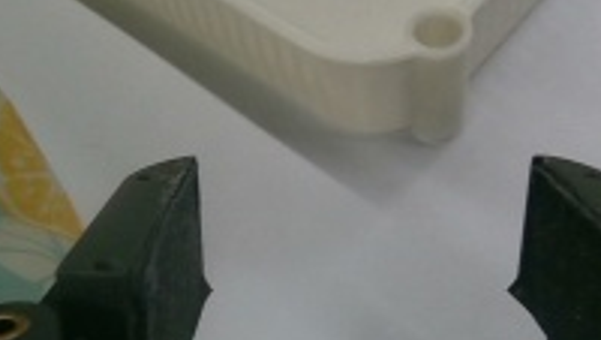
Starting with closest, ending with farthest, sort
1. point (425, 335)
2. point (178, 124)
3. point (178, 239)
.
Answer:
1. point (178, 239)
2. point (425, 335)
3. point (178, 124)

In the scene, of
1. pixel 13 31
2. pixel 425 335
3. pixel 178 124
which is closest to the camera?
pixel 425 335

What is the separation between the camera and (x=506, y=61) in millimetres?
202

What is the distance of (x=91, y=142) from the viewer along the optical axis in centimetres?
21.5

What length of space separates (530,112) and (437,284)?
0.061 meters

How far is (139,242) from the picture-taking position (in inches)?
3.10

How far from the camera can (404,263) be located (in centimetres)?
17.1

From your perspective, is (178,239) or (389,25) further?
(389,25)

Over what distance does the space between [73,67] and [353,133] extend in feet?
0.350

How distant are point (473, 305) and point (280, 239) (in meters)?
0.055

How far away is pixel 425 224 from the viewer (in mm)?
176

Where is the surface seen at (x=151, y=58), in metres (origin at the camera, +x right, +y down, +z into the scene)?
(-0.052, -0.039, 0.232)

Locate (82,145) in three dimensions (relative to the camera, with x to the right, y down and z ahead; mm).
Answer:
(-70, -8, 215)

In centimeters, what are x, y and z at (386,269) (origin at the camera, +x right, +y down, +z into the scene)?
(2.3, 2.6, 17.1)

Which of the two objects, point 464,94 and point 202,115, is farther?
point 202,115

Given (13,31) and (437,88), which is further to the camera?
(13,31)

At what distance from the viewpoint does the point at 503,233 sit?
0.559 feet

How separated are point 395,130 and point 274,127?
37 mm

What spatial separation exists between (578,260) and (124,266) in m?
0.058

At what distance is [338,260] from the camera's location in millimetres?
175

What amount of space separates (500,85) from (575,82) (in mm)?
22

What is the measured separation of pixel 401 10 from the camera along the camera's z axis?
21.7 centimetres

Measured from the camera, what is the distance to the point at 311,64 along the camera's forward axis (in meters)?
0.174
